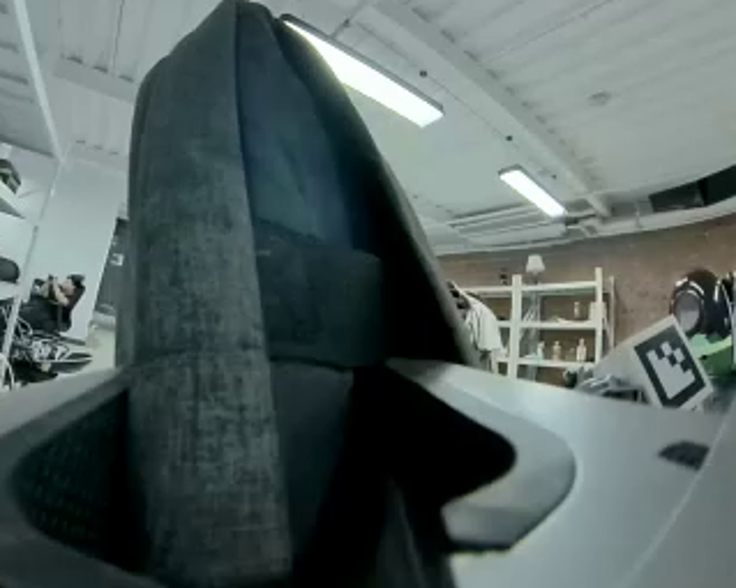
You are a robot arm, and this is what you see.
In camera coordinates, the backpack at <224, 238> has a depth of 3 in.
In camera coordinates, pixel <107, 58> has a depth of 71 in.
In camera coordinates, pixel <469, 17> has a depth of 63 in.
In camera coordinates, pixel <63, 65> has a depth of 68 in.
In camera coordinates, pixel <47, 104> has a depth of 37 in.
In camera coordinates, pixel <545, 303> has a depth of 182 in.
